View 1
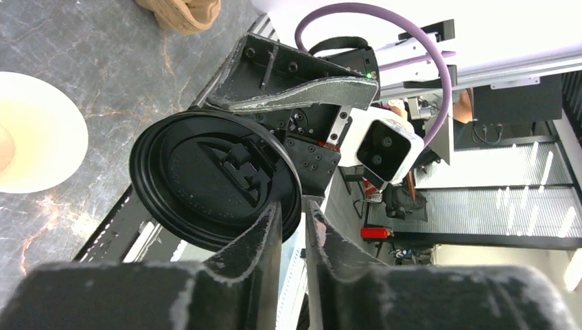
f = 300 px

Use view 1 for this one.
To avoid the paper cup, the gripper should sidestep right.
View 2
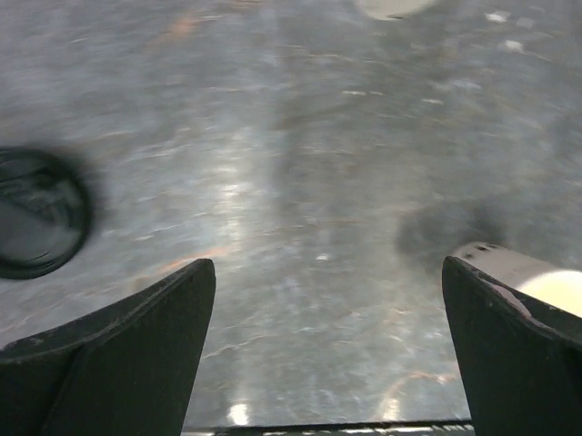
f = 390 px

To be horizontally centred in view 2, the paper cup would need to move left.
